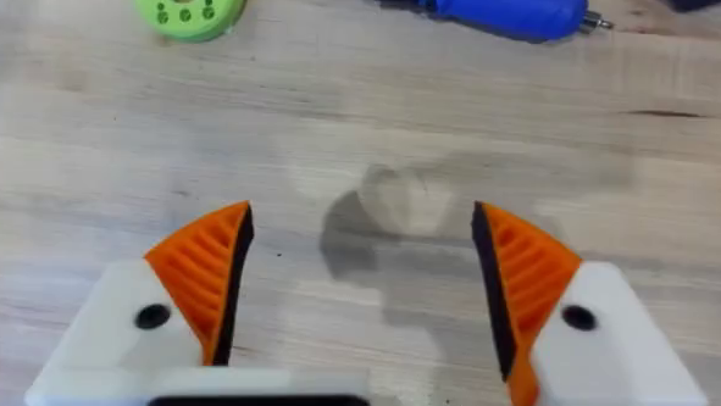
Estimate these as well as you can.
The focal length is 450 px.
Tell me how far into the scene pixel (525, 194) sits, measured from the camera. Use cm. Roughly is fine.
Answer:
Roughly 35 centimetres from the viewpoint.
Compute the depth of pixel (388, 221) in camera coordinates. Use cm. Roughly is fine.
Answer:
Approximately 36 centimetres.
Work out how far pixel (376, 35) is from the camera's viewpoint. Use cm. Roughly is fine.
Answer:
36 centimetres.
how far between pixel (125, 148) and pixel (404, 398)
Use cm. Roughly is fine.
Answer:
I'd say 32 centimetres.
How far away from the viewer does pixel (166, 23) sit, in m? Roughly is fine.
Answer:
It's roughly 0.35 metres from the lens.
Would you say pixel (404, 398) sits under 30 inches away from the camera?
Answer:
Yes.
